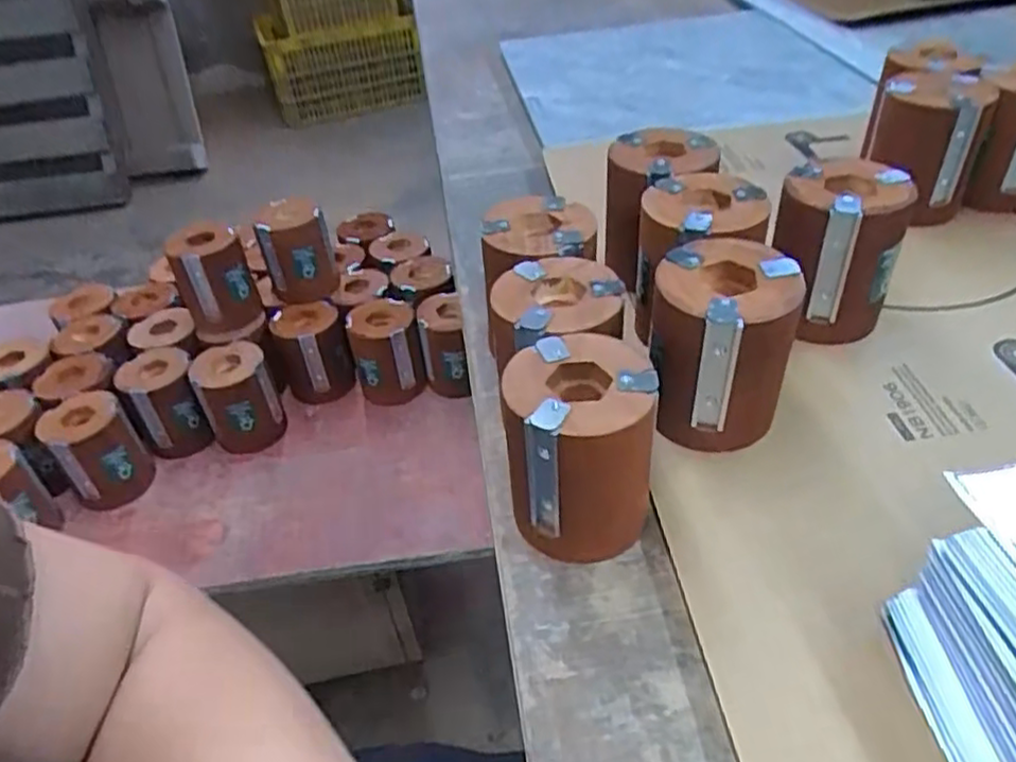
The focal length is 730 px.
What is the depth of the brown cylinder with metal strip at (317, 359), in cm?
87.5
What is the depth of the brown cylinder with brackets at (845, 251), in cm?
50.2
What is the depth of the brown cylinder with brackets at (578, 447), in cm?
39.8
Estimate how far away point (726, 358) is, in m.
0.406
